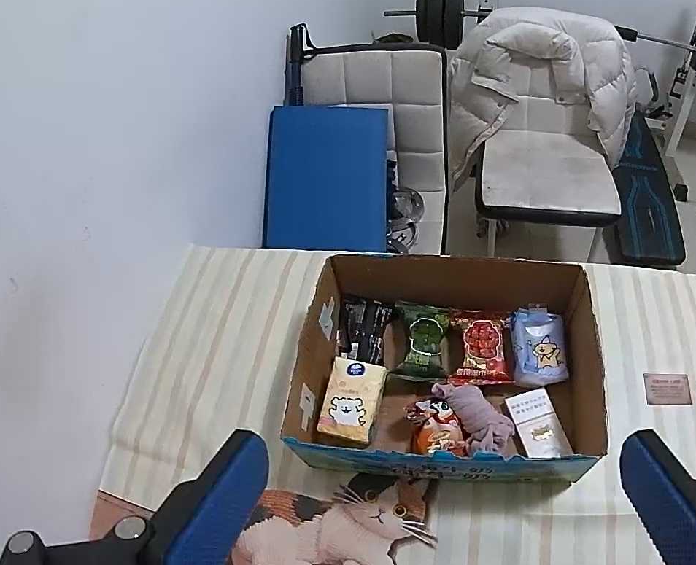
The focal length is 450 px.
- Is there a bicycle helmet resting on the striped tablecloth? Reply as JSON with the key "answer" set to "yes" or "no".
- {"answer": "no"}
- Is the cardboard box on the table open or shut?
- Open at the top
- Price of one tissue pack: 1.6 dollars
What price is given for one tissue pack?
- 1.6 dollars
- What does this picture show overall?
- A gripper's blue-padded fingers reach toward an open cardboard box of small packets and a cloth on a striped tablecloth, with chairs and a barbell behind.
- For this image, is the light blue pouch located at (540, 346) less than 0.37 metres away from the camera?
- no
